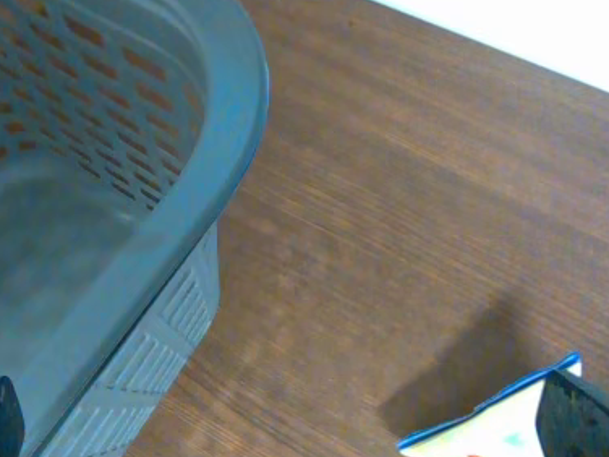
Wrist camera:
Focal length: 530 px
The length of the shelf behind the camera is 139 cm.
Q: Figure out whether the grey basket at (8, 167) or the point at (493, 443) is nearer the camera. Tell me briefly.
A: The point at (493, 443) is closest.
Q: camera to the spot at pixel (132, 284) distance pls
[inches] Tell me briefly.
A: Looks like 5.7 in.
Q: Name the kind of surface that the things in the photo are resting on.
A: A brown wooden surface
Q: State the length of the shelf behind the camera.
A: 139 cm
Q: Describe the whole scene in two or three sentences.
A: A blue-grey plastic basket with slotted sides fills the left of the view, standing on a brown wood-grain surface. At the lower right is part of a pale item with a blue edge, casting a shadow on the wood. Dark gripper tips show at the bottom corners, and a white area is visible at the top right.
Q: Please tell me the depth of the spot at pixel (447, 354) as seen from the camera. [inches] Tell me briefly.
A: 16.5 in from the camera.
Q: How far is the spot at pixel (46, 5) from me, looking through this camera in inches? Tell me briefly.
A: The spot at pixel (46, 5) sits about 9.5 in away.
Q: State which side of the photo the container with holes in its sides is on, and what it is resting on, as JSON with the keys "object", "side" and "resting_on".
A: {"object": "plastic basket", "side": "left", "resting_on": "wooden surface"}
